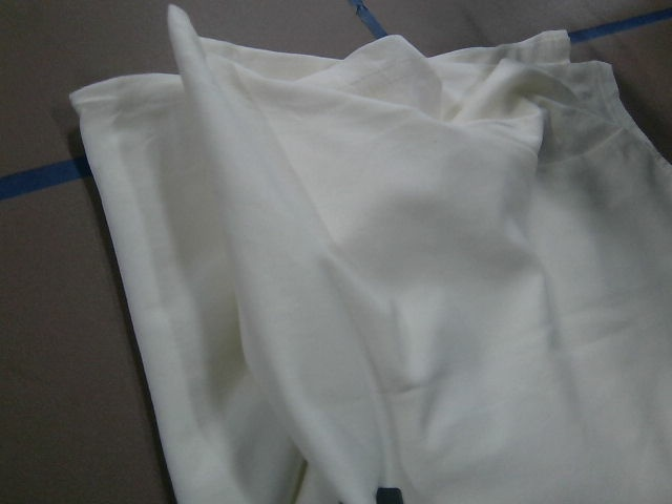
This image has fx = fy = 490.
In camera coordinates, the point at x=147, y=173 has a depth of 203 mm.
Of the point at x=285, y=315 and the point at x=632, y=285, the camera is closer to the point at x=285, y=315.
In this image, the depth of the point at x=341, y=139 is roughly 234 mm.
The segment joining the point at x=321, y=294 and the point at x=341, y=139 has a length of 90 mm.
